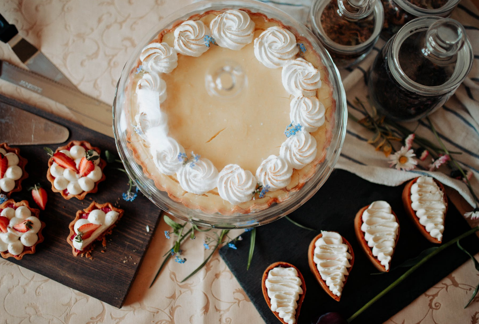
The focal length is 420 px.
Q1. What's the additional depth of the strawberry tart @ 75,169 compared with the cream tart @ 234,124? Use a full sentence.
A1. Behind the cream tart @ 234,124, at a greater camera distance, sits the strawberry tart @ 75,169, by 8.1 centimeters.

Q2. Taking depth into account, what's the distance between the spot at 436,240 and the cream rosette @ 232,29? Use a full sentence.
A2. A straight line from the spot at 436,240 to the cream rosette @ 232,29 would be 39.2 centimeters long.

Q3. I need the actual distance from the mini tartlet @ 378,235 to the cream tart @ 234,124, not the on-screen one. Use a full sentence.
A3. The vector from the mini tartlet @ 378,235 to the cream tart @ 234,124 has a length of 25.1 centimeters.

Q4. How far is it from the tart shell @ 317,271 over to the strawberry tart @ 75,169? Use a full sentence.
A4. distance from the tart shell @ 317,271 to the strawberry tart @ 75,169 is roughly 36.4 centimeters

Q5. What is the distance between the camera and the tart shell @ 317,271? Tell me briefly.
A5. The tart shell @ 317,271 sits 56.4 centimeters from the camera.

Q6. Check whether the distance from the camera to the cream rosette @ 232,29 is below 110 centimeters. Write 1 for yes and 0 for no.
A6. 1

